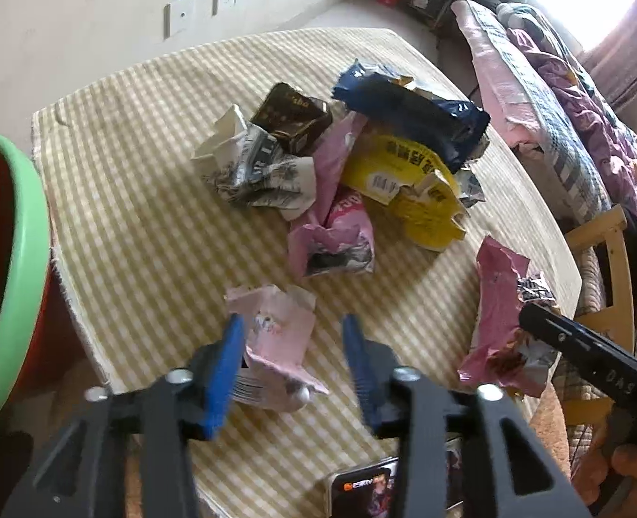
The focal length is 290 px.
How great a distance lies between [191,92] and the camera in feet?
0.68

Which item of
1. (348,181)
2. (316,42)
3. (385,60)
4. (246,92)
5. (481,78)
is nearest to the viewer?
(348,181)

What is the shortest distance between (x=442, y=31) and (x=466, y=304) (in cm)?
231.6

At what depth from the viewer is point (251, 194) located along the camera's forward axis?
0.17 meters

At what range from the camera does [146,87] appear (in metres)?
0.20

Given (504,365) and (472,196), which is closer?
(504,365)

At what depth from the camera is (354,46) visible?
12.22 inches

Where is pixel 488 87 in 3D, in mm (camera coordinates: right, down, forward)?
(459, -439, 563)

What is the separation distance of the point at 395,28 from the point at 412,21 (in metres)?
0.42

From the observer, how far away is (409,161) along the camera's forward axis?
0.553ft

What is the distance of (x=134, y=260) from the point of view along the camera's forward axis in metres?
0.15

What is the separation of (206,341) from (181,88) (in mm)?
217

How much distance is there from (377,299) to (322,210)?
0.240 feet

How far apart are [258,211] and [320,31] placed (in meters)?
0.30

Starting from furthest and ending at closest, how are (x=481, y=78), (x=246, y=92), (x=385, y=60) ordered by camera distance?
1. (x=481, y=78)
2. (x=385, y=60)
3. (x=246, y=92)

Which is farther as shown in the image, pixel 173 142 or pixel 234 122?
pixel 173 142

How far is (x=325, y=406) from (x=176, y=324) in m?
0.10

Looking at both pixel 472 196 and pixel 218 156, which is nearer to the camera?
pixel 218 156

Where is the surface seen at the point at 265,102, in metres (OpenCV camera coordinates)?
(-0.038, -0.118, 0.193)

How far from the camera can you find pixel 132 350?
137mm

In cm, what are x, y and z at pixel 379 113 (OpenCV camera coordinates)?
(3.8, -8.5, 15.3)

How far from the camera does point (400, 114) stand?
0.15 m

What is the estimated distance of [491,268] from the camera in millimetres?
212
